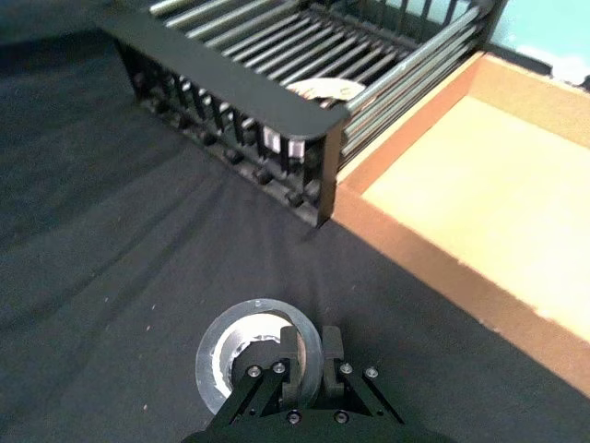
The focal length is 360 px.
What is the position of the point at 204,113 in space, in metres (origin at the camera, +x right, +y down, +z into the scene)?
(-0.074, -0.089, 0.286)

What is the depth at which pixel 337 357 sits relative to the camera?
0.161 metres

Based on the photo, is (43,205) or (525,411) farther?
(43,205)

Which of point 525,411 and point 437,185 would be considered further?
point 437,185

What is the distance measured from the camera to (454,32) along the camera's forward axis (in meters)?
0.260

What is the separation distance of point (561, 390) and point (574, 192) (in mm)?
150

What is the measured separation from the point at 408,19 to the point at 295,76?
0.441ft

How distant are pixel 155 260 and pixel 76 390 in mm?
83

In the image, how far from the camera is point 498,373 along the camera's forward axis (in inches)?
7.54

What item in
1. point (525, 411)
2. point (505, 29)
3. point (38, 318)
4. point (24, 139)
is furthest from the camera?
point (505, 29)

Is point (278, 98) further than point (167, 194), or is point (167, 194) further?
point (167, 194)

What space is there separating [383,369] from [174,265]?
5.54 inches

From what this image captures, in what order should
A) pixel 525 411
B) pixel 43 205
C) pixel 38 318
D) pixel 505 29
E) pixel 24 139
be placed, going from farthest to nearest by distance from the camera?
pixel 505 29 → pixel 24 139 → pixel 43 205 → pixel 38 318 → pixel 525 411

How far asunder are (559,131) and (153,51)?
0.318 metres

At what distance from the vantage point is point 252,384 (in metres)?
0.147

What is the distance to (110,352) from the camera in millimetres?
200

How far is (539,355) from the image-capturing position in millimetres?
190

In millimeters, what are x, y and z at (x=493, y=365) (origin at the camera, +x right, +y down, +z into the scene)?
(106, 75, 194)

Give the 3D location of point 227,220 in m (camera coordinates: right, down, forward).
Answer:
(-0.049, -0.005, 0.254)

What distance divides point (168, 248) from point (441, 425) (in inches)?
7.42

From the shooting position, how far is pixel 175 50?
0.226 meters

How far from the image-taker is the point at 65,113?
32.9 cm

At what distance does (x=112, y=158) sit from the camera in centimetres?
29.3
